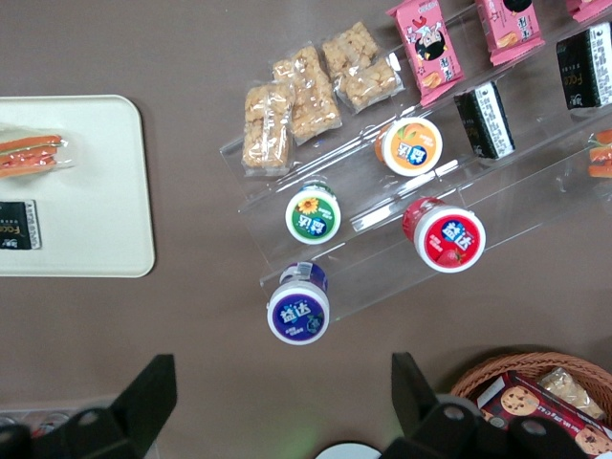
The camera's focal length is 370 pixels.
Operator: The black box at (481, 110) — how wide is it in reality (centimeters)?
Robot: 4.1
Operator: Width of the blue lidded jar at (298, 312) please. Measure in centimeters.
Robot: 5.2
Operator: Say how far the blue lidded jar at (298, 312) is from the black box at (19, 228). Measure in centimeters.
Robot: 47.6
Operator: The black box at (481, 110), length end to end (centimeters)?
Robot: 7.2
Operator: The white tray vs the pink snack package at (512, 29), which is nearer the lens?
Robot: pink snack package
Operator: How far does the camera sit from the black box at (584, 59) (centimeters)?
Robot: 35.0
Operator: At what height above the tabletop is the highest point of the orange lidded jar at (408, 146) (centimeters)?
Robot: 17.1
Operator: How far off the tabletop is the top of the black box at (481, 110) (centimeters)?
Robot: 14.5
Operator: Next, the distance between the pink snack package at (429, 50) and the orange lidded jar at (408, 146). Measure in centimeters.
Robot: 15.5
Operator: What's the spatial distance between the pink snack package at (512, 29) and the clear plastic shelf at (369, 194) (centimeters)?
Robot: 25.3
